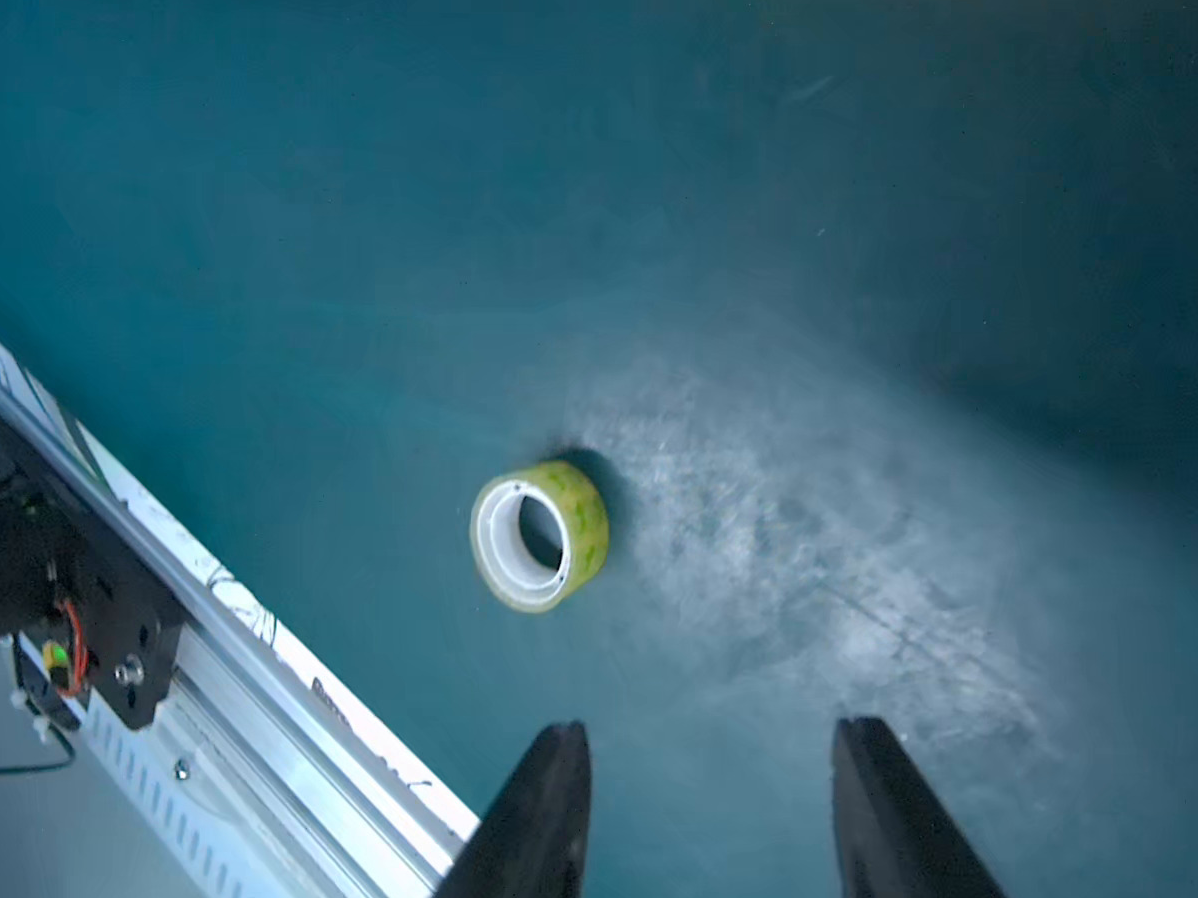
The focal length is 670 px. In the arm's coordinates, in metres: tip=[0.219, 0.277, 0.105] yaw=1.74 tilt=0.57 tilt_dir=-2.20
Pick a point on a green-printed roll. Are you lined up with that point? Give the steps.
Green-printed roll: pixel (531, 584)
Going straight down, the gripper lands at: (838, 581)
Gap right in the picture ≈ -0.093 m
Gap up in the picture ≈ -0.009 m
Picture right, in the arm's axes = (cos(yaw), sin(yaw)) = (cos(1.74), sin(1.74)) = (-0.168, 0.986)
Picture up, in the arm's axes = (-sin(yaw), cos(yaw)) = (-0.986, -0.168)
Move = gap right × picture right + gap up × picture up = -0.093 × (-0.168, 0.986) + (-0.009) × (-0.986, -0.168) = (0.024, -0.090) m
Target = tip + move = (0.219, 0.277) + (0.024, -0.090) = (0.243, 0.187) m
Distance to move = √(0.024² + (-0.090)²) = 0.093 m
Lined up (within 0.02 m)? 0.093 ≥ 0.02, so no
